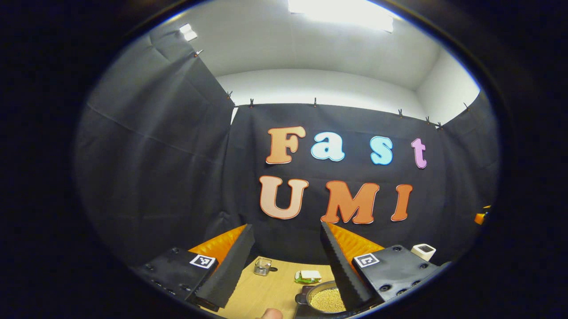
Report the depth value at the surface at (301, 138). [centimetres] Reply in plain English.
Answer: It's 100.7 centimeters away.
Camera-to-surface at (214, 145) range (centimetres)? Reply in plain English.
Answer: That's 88.8 centimeters.
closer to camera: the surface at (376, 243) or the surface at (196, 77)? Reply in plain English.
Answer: The surface at (196, 77), it seems.
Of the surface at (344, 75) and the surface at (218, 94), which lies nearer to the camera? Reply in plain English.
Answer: Looks like the surface at (218, 94).
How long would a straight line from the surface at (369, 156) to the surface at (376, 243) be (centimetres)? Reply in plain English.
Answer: Estimated: 69.9 centimeters.
